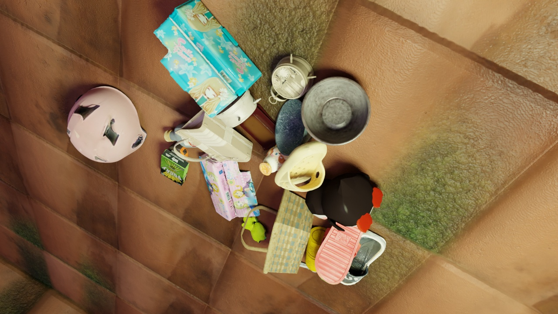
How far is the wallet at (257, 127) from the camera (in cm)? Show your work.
Endpoints: (247, 118), (275, 144)
True span ≈ 10.0 cm
Span in pixels = √((275 − 247)² + (144 − 118)²) = 38 px
Focal length ≈ 400 px
Depth = focal length × true span / span in pixels = 400 × 10.0 / 38 = 105.3 cm
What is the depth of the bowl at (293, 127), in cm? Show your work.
Endpoints: (284, 102), (293, 149)
True span ≈ 11.5 cm
Span in pixels = √((293 − 284)² + (149 − 102)²) = 48 px
Depth = focal length × true span / span in pixels = 400 × 11.5 / 48 = 95.8 cm
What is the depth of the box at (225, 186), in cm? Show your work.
Endpoints: (212, 161), (230, 220)
True span ≈ 18.9 cm
Span in pixels = √((230 − 212)² + (220 − 161)²) = 62 px
Depth = focal length × true span / span in pixels = 400 × 18.9 / 62 = 121.9 cm
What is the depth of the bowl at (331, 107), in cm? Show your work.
Endpoints: (301, 111), (370, 111)
True span ≈ 15.2 cm
Span in pixels = 370 − 301 = 69 px
Depth = focal length × true span / span in pixels = 400 × 15.2 / 69 = 88.1 cm
